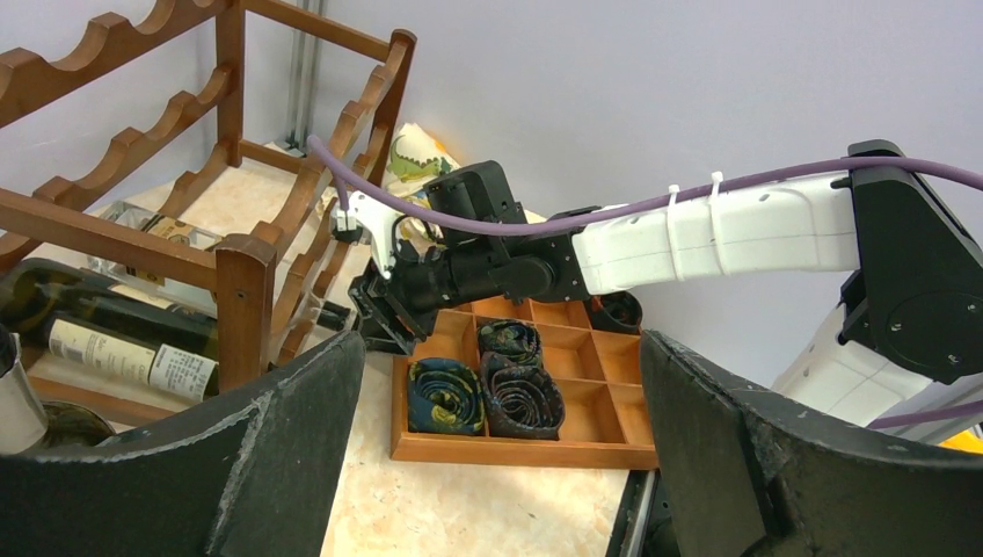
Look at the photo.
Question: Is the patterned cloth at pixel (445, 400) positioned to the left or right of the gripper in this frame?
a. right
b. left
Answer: b.

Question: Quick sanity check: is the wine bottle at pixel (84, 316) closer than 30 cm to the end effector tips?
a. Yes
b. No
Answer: b.

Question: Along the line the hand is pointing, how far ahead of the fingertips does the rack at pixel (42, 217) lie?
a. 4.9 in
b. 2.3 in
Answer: a.

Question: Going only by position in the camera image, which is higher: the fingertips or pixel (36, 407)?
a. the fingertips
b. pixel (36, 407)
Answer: a.

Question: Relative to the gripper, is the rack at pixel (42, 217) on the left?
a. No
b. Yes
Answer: b.

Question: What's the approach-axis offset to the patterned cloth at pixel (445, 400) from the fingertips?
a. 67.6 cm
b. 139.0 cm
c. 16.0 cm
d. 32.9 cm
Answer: c.

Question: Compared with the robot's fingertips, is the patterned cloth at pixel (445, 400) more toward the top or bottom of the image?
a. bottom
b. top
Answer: a.

